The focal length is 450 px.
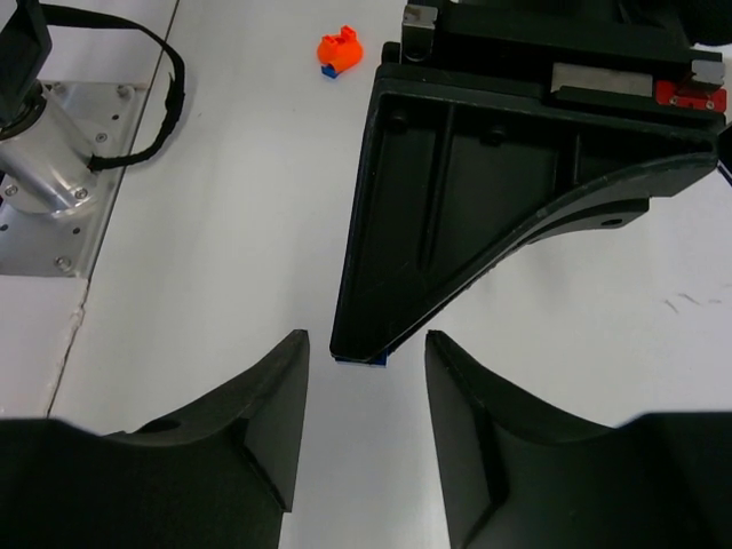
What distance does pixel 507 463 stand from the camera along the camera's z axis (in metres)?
0.065

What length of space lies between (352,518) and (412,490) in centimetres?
4.3

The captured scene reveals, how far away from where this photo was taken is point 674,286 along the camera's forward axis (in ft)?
1.191

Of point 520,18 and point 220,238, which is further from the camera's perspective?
point 220,238

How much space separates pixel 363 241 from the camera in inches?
5.44

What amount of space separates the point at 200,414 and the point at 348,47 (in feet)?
1.465

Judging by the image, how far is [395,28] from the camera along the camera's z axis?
0.482 meters

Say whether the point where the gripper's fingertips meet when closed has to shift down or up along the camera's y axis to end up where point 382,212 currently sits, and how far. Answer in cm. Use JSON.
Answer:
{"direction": "up", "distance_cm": 4.2}

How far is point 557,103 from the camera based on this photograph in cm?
12.7

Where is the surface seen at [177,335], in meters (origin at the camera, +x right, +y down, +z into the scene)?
(-0.149, 0.042, 0.340)

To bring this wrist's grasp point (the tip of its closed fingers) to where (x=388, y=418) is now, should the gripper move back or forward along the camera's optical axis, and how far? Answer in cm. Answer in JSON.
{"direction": "forward", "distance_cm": 16.9}

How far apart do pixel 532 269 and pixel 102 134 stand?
395 millimetres

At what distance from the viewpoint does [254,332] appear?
0.342 metres

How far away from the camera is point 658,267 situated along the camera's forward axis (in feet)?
1.213

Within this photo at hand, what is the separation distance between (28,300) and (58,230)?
6.1cm

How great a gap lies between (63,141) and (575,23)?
374mm

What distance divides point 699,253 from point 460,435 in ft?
1.255

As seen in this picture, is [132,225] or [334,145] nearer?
[132,225]

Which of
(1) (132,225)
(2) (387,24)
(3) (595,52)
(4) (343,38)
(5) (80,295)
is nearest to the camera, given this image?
(3) (595,52)

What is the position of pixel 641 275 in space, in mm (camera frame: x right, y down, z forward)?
(219, -4, 366)

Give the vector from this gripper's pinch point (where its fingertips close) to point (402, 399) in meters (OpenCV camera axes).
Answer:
(0.023, 0.064, 0.175)

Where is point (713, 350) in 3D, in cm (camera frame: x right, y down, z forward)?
(26.0, 5.4, 34.2)

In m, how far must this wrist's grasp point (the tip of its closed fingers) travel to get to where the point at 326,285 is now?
0.214

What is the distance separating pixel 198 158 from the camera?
0.408 meters

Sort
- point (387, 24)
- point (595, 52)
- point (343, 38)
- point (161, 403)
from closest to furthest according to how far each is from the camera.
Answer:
point (595, 52) → point (161, 403) → point (343, 38) → point (387, 24)

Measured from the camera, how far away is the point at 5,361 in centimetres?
32.4

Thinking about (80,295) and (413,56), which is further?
(80,295)
